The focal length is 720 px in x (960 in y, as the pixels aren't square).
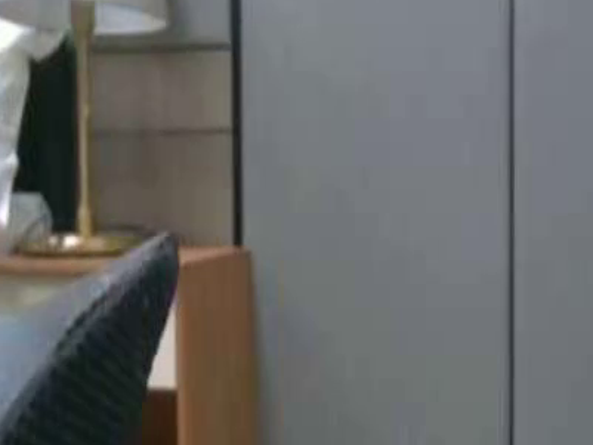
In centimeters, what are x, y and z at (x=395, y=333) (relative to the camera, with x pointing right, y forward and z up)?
(18.5, 133.8, -15.5)

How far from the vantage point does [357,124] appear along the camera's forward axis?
1.340 m

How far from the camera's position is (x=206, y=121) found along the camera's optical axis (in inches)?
56.19

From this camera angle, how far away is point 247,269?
1.390 metres

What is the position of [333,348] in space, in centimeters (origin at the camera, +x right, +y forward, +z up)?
(7.2, 137.9, -17.9)

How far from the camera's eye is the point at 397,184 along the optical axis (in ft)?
4.336

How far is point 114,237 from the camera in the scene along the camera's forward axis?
52.11 inches

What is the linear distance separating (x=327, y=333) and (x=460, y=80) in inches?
17.13

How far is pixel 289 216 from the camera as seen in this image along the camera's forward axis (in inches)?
54.74

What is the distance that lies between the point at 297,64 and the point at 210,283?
0.350 metres

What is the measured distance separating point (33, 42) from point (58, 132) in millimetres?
131

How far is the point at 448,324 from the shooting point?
1.305 metres

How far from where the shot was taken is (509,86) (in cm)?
125.0

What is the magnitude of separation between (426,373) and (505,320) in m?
0.165

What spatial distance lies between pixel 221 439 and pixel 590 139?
76.4 cm

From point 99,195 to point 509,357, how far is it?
2.709 feet

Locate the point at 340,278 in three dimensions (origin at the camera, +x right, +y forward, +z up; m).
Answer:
(0.085, 1.365, -0.079)

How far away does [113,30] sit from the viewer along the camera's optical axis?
1.405m
